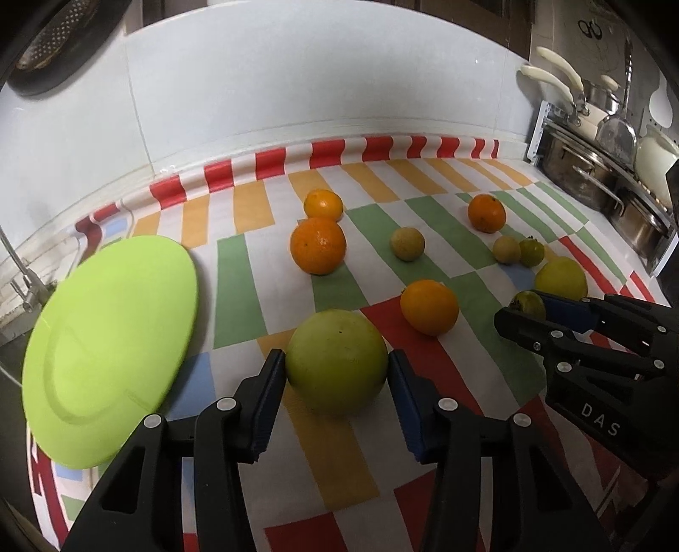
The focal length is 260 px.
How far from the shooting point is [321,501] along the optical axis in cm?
9.4

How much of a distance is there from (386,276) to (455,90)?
1.190ft

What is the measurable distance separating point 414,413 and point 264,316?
0.390ft

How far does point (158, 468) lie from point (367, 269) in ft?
0.580

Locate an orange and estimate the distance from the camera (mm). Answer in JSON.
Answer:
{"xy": [430, 307], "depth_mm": 143}

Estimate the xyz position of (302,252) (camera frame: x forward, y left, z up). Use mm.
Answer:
(172, 23, 24)

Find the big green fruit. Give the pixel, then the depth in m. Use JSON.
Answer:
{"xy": [338, 360], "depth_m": 0.097}

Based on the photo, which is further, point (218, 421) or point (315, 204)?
point (315, 204)

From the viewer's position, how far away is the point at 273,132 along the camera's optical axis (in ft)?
0.910

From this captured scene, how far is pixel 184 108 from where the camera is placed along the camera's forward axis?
208mm

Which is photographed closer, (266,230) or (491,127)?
(266,230)

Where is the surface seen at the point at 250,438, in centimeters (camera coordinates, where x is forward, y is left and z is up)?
(6.4, 2.5, -4.4)

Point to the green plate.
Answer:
(110,345)

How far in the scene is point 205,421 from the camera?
0.210 ft

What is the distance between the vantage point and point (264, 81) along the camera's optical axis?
0.224 meters

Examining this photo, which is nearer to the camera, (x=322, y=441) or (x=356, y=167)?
(x=322, y=441)

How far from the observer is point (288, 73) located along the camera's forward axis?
0.225 m

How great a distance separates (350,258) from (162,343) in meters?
0.150

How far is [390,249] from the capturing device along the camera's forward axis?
0.686 feet

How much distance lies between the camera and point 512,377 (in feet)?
0.436
